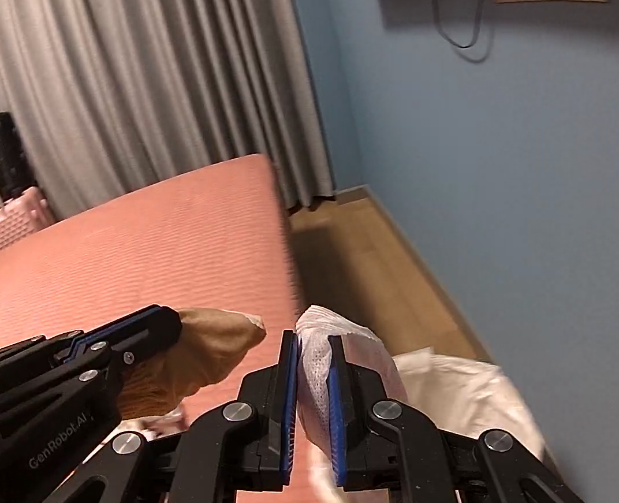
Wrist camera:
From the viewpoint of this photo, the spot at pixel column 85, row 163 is 1558 mm away.
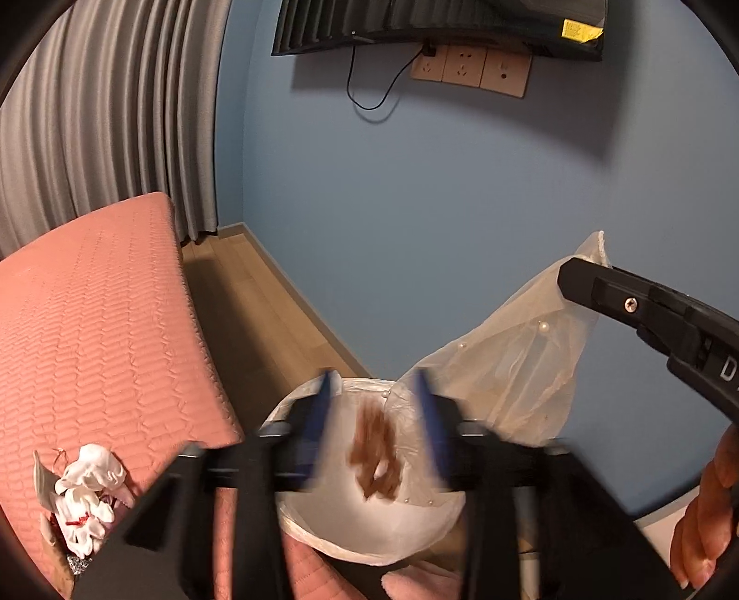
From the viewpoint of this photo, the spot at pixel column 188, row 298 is 482 mm away.
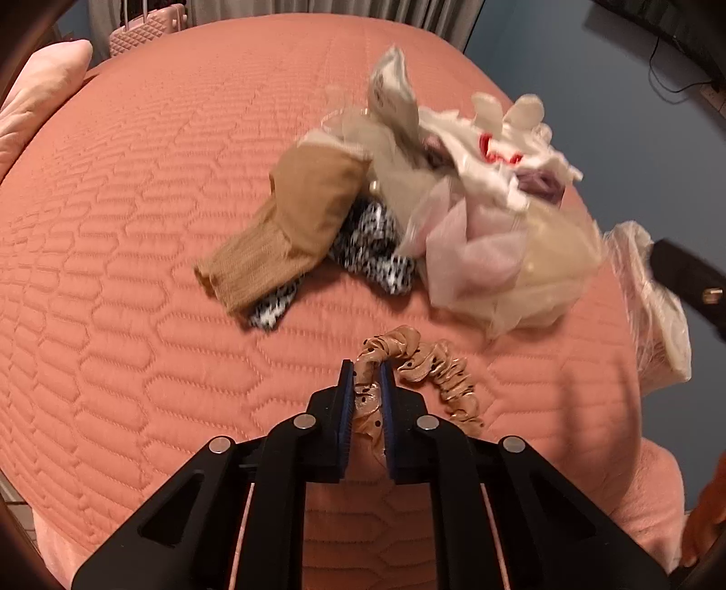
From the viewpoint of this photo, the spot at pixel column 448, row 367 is 125 mm away.
